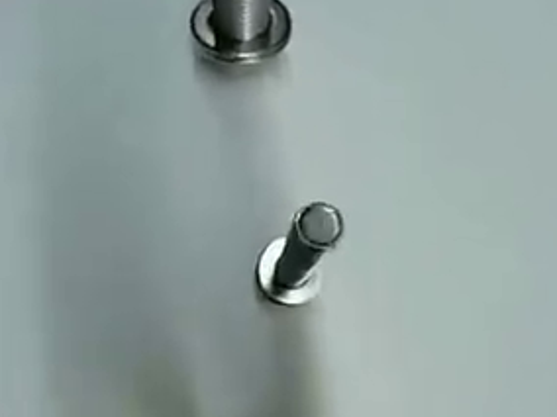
Depth comparison of point (348, 408) and point (110, 26): the farther is point (110, 26).
Given point (542, 128) and point (389, 226), the farther one from the lens is point (542, 128).
From the lens, point (526, 124) is about 17 cm away.
The depth of point (199, 167) is 14 cm.
Looking through the camera, point (255, 20) is about 14 cm away.
Point (199, 167) lies at a distance from point (542, 128) of about 16 cm.
A string stretched from point (110, 26) to point (348, 408) would measure 18 cm.
